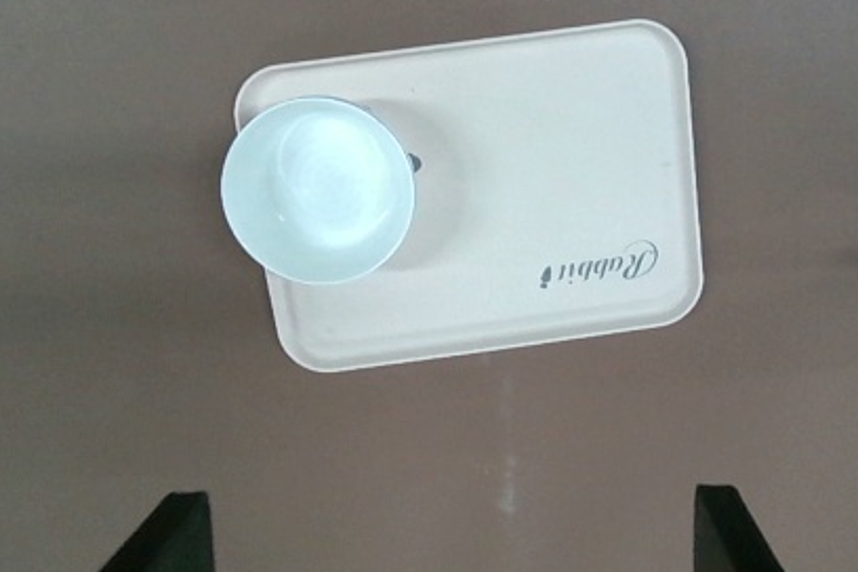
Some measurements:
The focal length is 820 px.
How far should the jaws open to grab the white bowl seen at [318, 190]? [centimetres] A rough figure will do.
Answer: 12 cm
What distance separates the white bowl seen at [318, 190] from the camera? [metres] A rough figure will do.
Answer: 0.55 m
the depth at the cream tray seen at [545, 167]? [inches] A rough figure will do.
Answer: 23 in
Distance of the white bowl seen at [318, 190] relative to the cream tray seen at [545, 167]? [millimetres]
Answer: 156 mm
